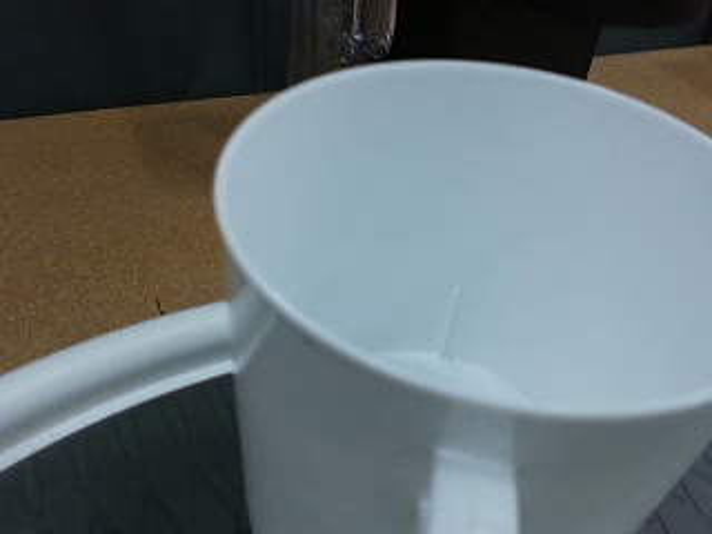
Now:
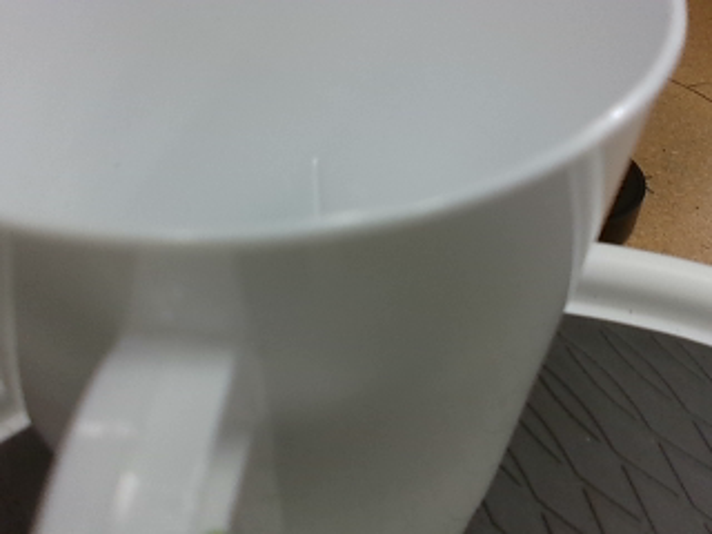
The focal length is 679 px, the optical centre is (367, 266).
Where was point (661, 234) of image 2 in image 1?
hidden
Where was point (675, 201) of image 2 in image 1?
hidden
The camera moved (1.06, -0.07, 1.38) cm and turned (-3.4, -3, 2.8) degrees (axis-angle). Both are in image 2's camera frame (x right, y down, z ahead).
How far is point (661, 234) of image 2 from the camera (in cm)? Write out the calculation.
Match in image 1: hidden, so can't triangulate
Estimated depth ≈ 46.5 cm
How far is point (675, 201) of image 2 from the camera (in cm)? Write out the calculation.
Match in image 1: hidden, so can't triangulate
Estimated depth ≈ 49.3 cm
